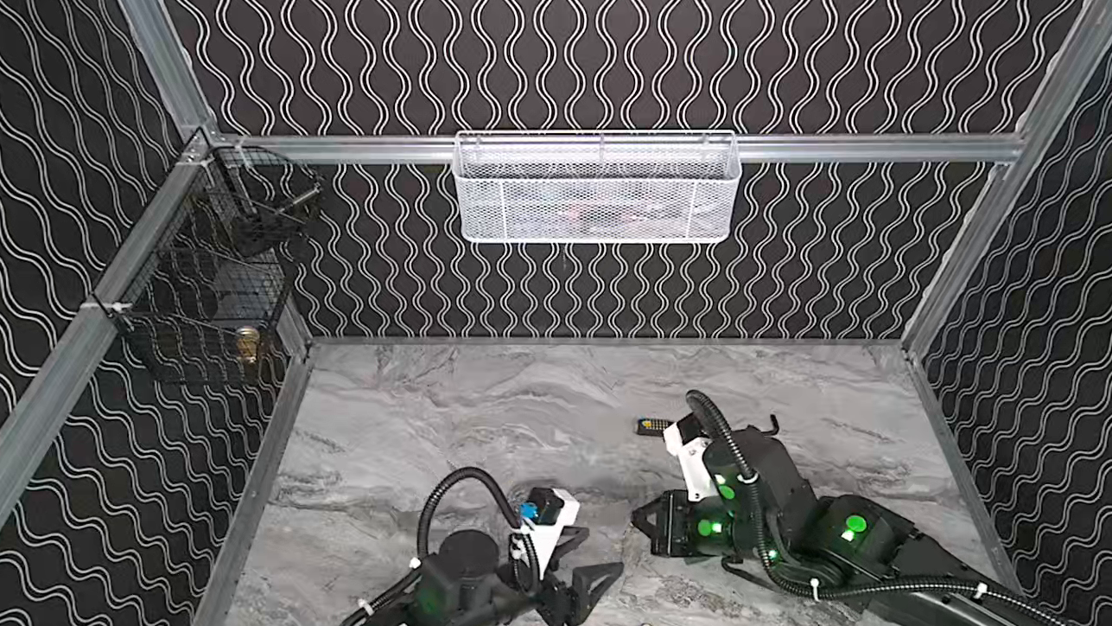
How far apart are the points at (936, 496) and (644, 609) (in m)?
0.506
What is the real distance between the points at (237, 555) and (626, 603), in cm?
59.6
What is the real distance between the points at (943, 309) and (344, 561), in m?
1.102
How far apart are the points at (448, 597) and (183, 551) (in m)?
0.549
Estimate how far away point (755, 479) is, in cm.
52.7
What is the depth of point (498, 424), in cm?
110.5
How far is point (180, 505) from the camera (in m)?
0.907
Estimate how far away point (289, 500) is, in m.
1.010
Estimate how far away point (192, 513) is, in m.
0.926
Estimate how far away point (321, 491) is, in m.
1.023
